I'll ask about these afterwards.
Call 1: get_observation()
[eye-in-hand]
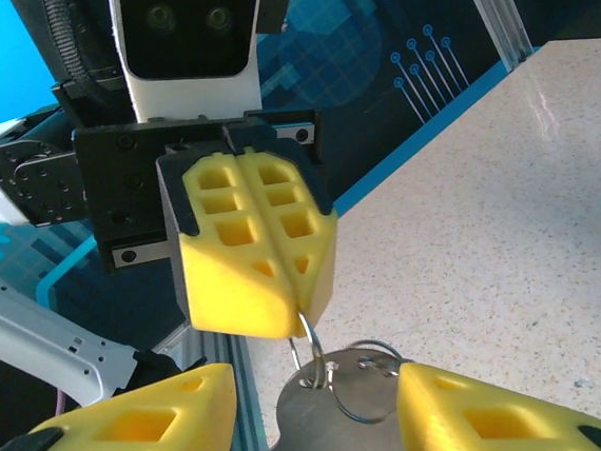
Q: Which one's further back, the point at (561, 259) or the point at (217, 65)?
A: point at (561, 259)
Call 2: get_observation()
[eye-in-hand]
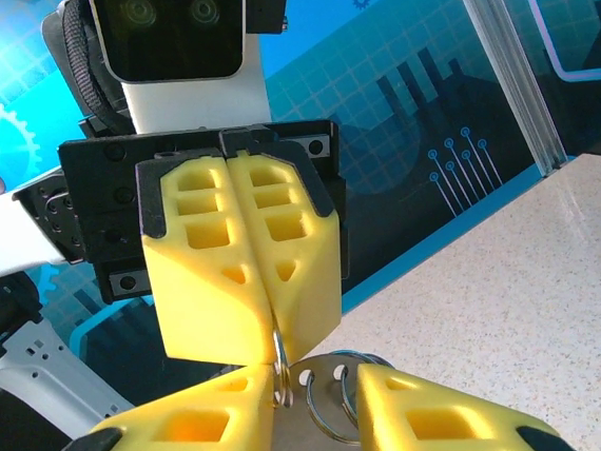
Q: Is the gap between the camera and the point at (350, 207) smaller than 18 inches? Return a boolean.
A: false
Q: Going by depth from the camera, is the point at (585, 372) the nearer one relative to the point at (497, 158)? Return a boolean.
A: true
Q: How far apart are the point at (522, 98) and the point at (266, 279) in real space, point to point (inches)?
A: 31.5
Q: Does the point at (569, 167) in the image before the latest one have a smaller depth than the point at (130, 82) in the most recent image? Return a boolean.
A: false
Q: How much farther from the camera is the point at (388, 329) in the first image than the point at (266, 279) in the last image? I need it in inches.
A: 14.7
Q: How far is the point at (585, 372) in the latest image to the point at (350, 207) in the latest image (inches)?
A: 17.9
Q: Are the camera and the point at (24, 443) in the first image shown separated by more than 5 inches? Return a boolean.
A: false
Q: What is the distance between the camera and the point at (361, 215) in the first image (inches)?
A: 26.7
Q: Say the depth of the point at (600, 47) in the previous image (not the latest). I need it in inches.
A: 23.0
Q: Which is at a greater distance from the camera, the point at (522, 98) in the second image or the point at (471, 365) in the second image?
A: point at (522, 98) in the second image
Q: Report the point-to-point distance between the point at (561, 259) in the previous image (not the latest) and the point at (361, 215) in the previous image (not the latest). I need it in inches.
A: 13.0
